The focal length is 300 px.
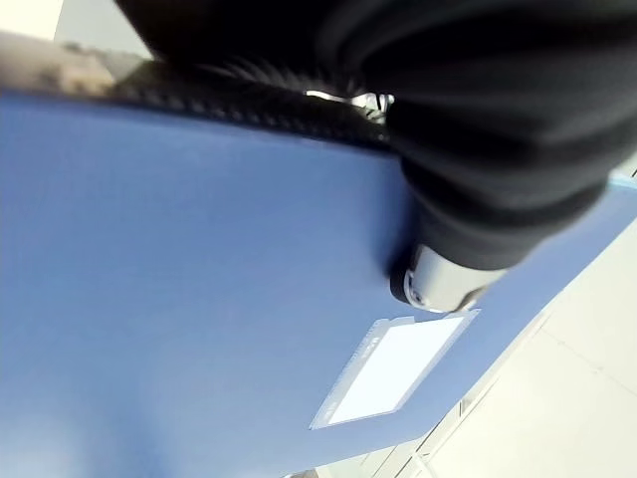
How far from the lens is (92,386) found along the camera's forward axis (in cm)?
8.7

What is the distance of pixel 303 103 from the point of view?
7.3cm

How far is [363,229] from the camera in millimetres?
85

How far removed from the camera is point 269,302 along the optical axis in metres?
0.091

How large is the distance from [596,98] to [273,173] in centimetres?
5.6

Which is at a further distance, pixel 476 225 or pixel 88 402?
pixel 88 402

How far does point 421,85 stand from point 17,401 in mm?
128

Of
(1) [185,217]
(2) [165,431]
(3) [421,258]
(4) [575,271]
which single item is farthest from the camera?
(4) [575,271]

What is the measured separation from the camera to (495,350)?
6.92 inches

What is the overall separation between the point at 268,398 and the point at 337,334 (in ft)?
0.137

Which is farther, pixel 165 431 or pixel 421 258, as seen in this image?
pixel 165 431

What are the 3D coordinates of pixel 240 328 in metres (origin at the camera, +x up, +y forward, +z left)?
(-0.025, 0.093, 0.027)

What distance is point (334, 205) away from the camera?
77 mm

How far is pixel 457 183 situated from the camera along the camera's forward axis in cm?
6.4

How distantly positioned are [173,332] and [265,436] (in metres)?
0.087

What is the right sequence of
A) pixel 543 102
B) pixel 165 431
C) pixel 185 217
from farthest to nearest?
pixel 165 431 → pixel 185 217 → pixel 543 102

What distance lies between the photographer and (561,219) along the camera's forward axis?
65 millimetres

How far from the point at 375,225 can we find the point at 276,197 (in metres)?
0.031

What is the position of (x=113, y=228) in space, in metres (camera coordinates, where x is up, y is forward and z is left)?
(0.004, 0.064, 0.045)

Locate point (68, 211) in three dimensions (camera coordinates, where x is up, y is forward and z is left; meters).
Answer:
(0.007, 0.059, 0.051)

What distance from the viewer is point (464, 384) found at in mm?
195

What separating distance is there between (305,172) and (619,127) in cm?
5.5

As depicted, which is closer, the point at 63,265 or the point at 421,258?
the point at 63,265
